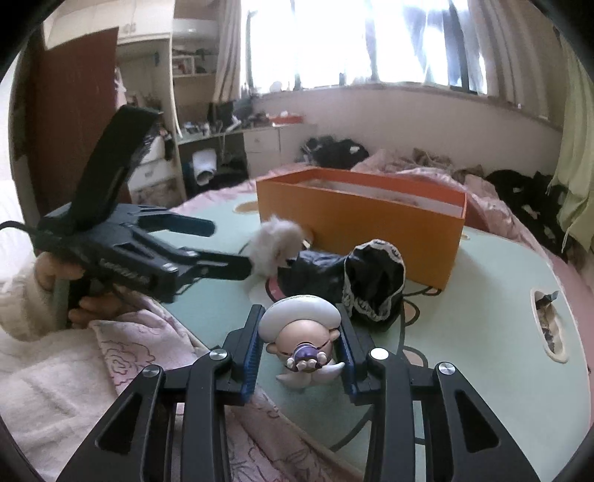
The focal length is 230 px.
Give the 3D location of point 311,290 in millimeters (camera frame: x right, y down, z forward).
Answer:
(11, 26, 156)

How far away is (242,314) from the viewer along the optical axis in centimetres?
17.8

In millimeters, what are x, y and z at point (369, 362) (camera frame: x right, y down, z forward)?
(27, 40, 74)

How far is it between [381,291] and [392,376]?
8.1 cm

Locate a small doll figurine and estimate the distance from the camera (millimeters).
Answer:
[300,333], 89 millimeters

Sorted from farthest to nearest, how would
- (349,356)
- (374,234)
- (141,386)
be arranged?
1. (374,234)
2. (349,356)
3. (141,386)

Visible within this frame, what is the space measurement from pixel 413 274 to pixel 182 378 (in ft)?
0.661

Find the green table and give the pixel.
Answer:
(482, 333)

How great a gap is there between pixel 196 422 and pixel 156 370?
0.030m

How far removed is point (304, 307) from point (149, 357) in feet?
0.339

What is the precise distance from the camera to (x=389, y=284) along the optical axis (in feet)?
0.442

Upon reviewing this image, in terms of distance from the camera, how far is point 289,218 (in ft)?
0.869

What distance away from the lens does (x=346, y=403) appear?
4.50 inches

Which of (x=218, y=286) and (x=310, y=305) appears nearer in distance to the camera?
(x=310, y=305)

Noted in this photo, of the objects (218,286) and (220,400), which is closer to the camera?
(220,400)

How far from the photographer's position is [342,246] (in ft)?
0.765

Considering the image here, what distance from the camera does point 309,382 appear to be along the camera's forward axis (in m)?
0.085

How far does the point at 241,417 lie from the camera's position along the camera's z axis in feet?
0.293

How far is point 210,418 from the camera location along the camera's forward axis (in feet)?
0.155
